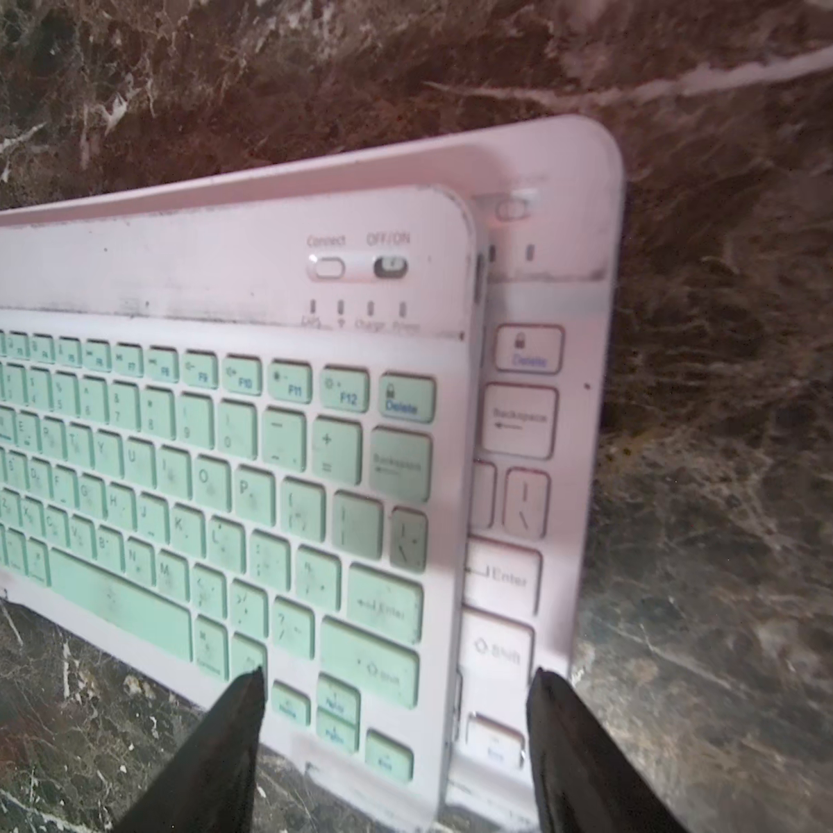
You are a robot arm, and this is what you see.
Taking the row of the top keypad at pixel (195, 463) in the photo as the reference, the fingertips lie below it.
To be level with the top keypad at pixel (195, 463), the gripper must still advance 2.2 in.
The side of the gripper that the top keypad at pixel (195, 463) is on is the left.
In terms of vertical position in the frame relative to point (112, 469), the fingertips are further down.
